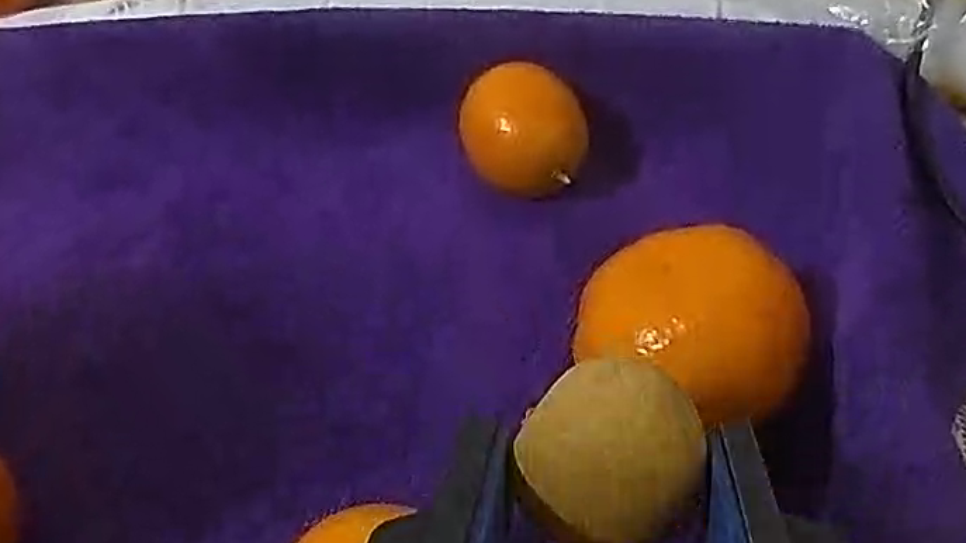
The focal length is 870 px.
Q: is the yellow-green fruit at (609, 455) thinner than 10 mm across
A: Nope
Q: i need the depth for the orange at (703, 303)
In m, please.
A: It's roughly 0.149 m from the lens.
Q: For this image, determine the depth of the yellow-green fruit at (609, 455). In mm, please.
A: It's 109 mm away.
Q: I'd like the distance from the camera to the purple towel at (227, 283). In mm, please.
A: Depth: 210 mm.
